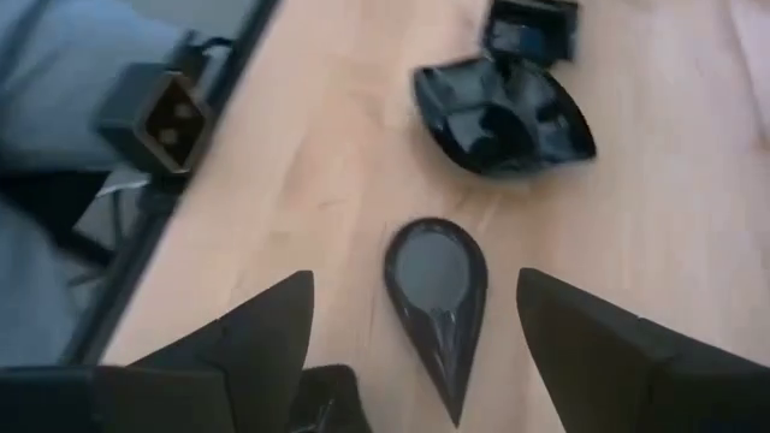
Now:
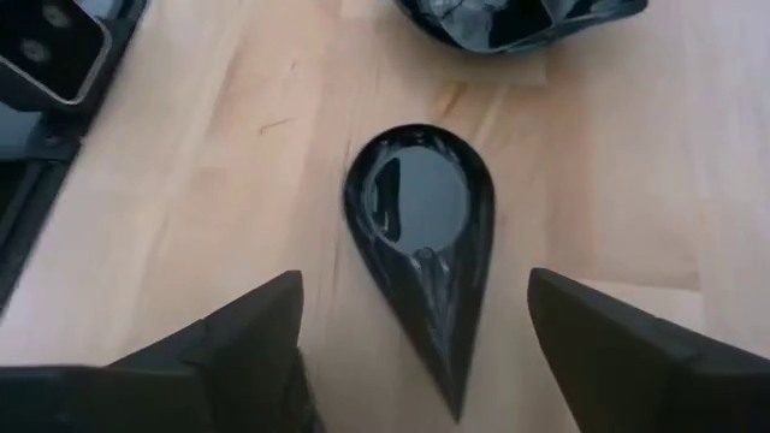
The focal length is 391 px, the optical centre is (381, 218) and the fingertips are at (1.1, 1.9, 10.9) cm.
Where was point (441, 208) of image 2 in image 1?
[452, 281]
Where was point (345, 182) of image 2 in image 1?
[384, 254]
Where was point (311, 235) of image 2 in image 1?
[356, 291]
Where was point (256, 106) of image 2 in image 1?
[317, 186]
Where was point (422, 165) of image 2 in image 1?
[440, 248]
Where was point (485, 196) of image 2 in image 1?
[481, 274]
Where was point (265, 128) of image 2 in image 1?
[323, 204]
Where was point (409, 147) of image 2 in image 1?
[432, 235]
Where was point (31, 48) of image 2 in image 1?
[166, 134]
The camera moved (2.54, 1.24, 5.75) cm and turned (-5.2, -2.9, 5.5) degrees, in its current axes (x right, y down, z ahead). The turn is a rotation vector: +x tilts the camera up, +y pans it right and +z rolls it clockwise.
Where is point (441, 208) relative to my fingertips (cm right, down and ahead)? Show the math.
Same point in image 1: (452, 281)
Lens distortion: small
Without the rotation = (452, 281) rotated by (5.2, 2.9, -5.5) degrees = (476, 238)
Disparity in x = 476 − 441 = 35 px
Pixels from centre = 476 − 381 = 95 px
Depth = (focal length × move right − pixels from centre × move ahead) / disparity = (391 × 2.54 − 95 × 5.75) / 35 = (993.14 − 546.25) / 35 = 446.89 / 35 = 12.8 cm
Right of the camera = (x − centre x) × depth / focal length = (441 − 381) × 12.8 / 391 = 2.0 cm
Down from the camera = (y − centre y) × depth / focal length = (208 − 218) × 12.8 / 391 = -0.3 cm
From the fingertips = (right, down, depth) − fingertips = (2.0, -0.3, 12.8) − (1.1, 1.9, 10.9) = (0.9, -2.2, 1.9) cm
If I closed now, would that point be between the fingertips? no
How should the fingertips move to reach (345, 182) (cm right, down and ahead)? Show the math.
Same point in image 1: (384, 254)
Lens distortion: small
Without the rotation = (384, 254) rotated by (5.2, 2.9, -5.5) degrees = (405, 217)
Disparity in x = 405 − 345 = 60 px
Pixels from centre = 405 − 381 = 24 px
Depth = (focal length × move right − pixels from centre × move ahead) / disparity = (391 × 2.54 − 24 × 5.75) / 60 = (993.14 − 138) / 60 = 855.14 / 60 = 14.3 cm
Right of the camera = (x − centre x) × depth / focal length = (345 − 381) × 14.3 / 391 = -1.3 cm
Down from the camera = (y − centre y) × depth / focal length = (182 − 218) × 14.3 / 391 = -1.3 cm
From the fingertips = (right, down, depth) − fingertips = (-1.3, -1.3, 14.3) − (1.1, 1.9, 10.9) = (-2.4, -3.2, 3.4) cm
If I closed now, would that point be between the fingertips? no
